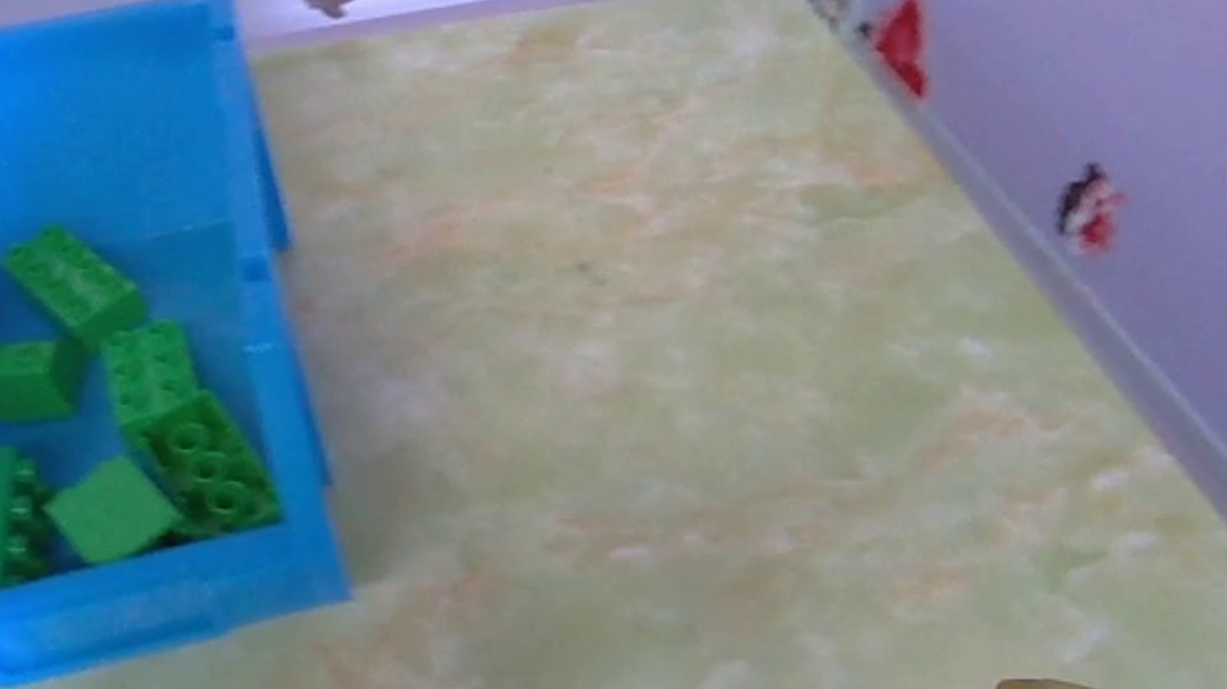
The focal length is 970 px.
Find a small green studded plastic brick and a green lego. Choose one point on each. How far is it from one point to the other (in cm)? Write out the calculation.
Small green studded plastic brick: pixel (25, 381), depth ≈ 37.2 cm
Green lego: pixel (60, 270), depth ≈ 41.4 cm
Difference in the image plane ≈ 4.8 cm
Depth difference = 41.4 − 37.2 = 4.2 cm
Straight-line distance = √(difference in the image plane² + depth difference²) = √(4.8² + 4.2²) = 6.4 cm
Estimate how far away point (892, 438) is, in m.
0.367
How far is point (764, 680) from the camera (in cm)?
31.0
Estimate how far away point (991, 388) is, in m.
0.379
